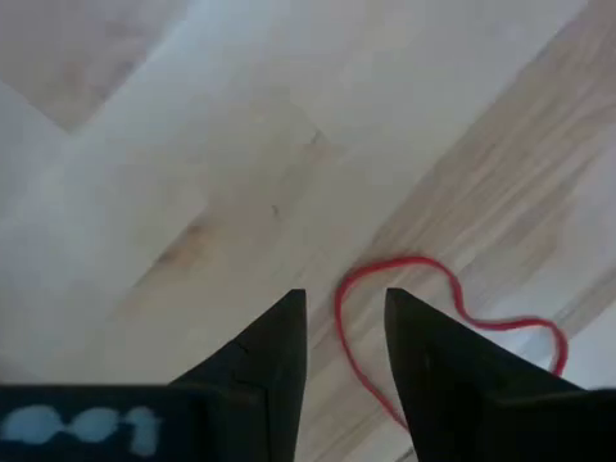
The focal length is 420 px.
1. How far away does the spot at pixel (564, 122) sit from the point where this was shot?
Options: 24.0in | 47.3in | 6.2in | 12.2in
6.2in
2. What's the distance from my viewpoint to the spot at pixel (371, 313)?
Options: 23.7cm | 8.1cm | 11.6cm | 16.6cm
16.6cm
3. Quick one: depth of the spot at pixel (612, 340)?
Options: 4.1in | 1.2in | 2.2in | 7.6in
7.6in
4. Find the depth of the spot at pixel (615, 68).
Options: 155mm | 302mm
155mm
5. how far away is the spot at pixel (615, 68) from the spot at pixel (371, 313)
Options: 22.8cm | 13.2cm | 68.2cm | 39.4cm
13.2cm
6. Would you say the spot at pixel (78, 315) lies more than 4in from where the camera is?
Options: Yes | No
Yes
